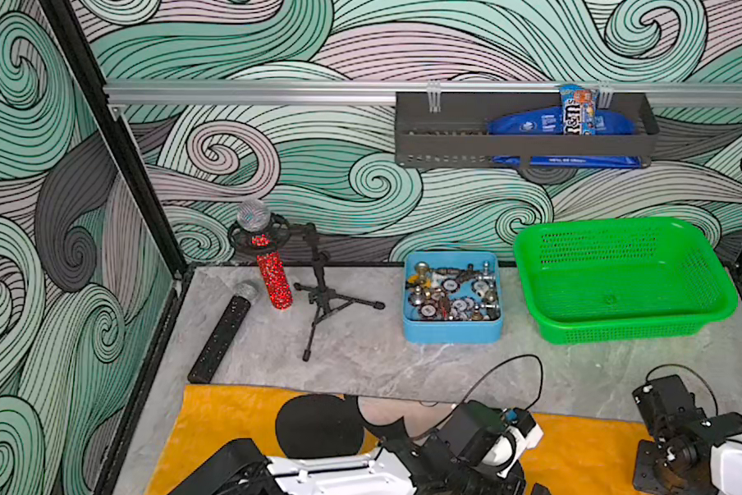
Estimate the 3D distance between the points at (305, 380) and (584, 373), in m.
0.500
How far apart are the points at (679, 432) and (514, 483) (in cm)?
21.0
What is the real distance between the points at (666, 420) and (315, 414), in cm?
54.9
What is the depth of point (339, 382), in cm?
105.7
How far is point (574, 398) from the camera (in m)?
1.031
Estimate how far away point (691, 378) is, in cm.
106.5
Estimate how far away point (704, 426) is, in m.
0.649
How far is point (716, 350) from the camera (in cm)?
110.6
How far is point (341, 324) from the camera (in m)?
1.144
